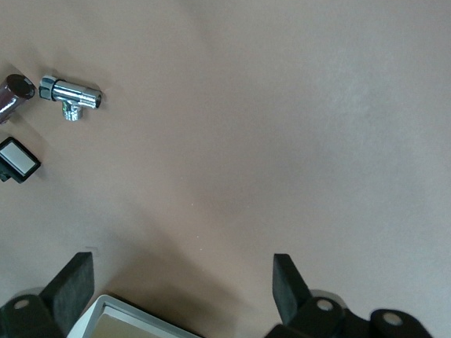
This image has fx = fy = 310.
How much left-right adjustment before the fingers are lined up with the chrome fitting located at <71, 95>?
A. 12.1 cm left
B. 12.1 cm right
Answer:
A. 12.1 cm left
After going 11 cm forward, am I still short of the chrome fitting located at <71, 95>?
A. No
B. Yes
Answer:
B. Yes
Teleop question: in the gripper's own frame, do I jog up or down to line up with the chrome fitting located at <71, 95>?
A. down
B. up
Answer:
B. up
